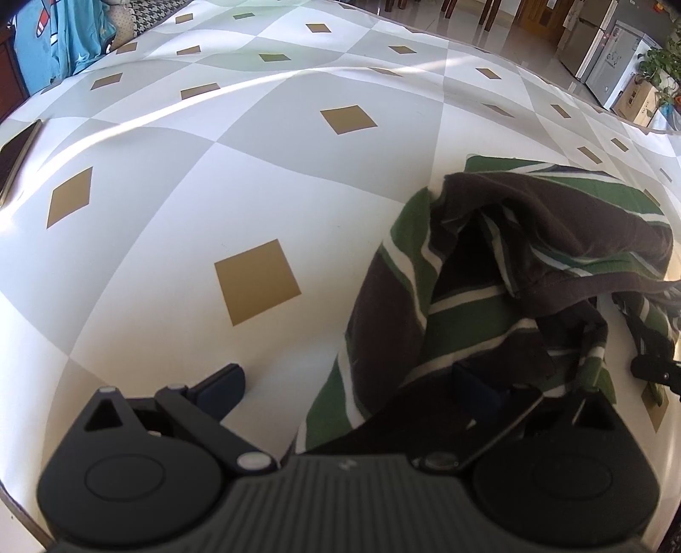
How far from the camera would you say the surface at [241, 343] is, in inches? 6.4 inches.
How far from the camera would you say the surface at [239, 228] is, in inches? 7.5 inches.
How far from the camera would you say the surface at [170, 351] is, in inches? 5.9 inches.
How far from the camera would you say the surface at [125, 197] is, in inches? 6.9 inches.
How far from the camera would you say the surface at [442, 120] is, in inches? 11.3 inches.
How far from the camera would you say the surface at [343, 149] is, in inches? 9.6 inches.
